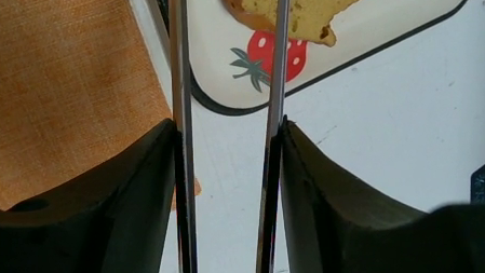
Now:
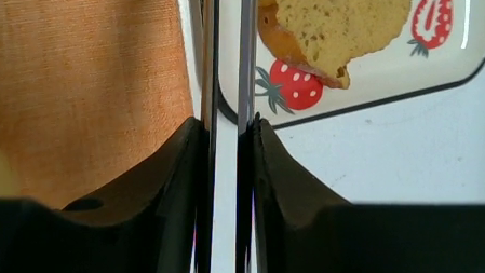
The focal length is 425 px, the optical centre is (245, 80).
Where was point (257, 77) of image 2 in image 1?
[235, 58]
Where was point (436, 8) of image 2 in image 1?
out of view
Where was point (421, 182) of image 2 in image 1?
[415, 116]
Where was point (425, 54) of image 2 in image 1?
out of view
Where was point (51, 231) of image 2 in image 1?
on the gripper
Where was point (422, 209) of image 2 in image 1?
on the gripper
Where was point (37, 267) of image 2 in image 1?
on the gripper
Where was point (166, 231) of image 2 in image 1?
on the gripper
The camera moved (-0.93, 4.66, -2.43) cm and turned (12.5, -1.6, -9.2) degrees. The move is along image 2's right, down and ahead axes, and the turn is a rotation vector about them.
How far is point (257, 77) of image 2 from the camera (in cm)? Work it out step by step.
Same point in image 1: (235, 58)
Lens distortion: small
With the camera's turn undone = (235, 58) rotated by (-12.5, 1.6, 9.2) degrees = (243, 151)
Parallax in y = 151 - 77 = 74 px
Pixels from centre = 151 - 80 = 71 px
Depth = (focal length × move down - pixels from centre × move ahead) / parallax = (425 × 4.66 - 71 × (-2.43)) / 74 = (1980.5 - (-172.53)) / 74 = 2153.03 / 74 = 29.1 cm
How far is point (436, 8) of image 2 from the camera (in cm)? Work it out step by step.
Same point in image 1: out of view, so can't triangulate
Depth ≈ 35.2 cm
